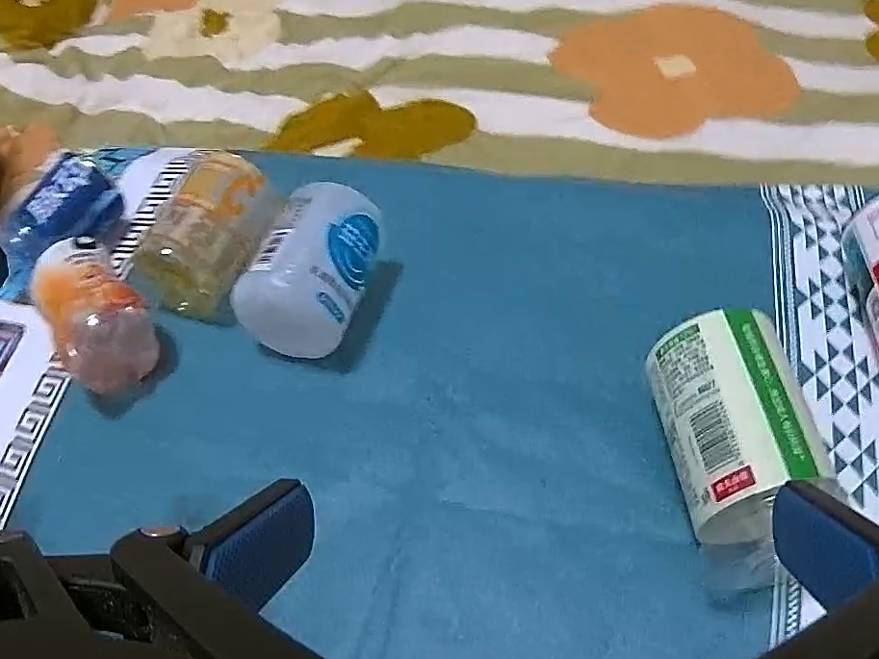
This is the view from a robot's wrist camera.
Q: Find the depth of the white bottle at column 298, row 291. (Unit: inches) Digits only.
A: 12.6
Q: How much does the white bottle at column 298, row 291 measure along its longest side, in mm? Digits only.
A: 91
